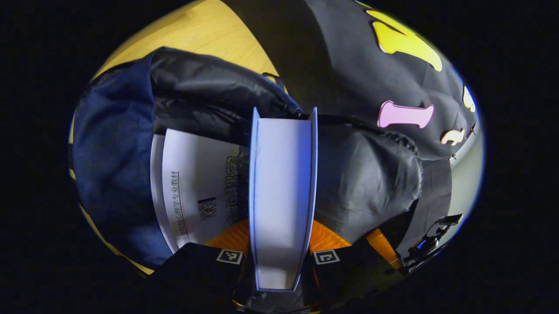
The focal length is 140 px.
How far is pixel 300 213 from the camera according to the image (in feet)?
0.284

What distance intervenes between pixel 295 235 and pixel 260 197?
0.042m

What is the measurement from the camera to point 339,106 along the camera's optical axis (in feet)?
1.520

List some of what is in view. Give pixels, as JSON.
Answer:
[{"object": "schoolbag", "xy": [118, 157]}]

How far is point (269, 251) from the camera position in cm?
8.5

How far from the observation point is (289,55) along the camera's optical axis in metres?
0.287

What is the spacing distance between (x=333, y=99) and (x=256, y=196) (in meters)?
0.490

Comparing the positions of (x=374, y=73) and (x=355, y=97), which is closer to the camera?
(x=374, y=73)

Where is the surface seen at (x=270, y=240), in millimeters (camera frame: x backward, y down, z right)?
(-86, 69, -7)

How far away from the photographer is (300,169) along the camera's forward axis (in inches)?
3.48

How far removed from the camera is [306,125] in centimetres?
9.0

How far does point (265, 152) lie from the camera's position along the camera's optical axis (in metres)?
0.089

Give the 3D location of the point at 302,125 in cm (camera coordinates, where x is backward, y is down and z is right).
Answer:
(-9.0, -2.5, 1.6)

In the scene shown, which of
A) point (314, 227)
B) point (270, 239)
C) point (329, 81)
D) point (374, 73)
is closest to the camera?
point (270, 239)

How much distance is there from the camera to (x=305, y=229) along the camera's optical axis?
0.086 meters

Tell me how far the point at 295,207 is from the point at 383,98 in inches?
18.76

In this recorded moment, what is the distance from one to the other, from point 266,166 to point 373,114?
0.535 meters

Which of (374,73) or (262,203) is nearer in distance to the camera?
(262,203)
